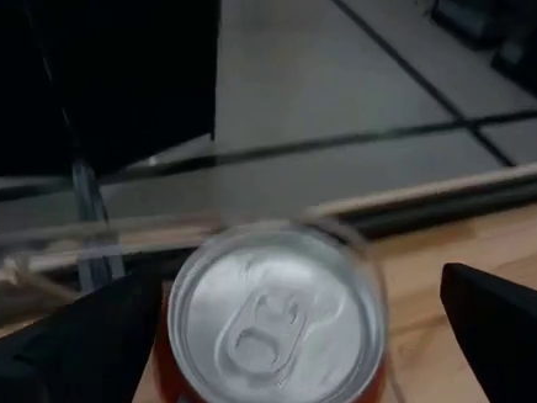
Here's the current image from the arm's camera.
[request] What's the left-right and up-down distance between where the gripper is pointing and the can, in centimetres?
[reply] left 0.7 centimeters; down 0.6 centimeters
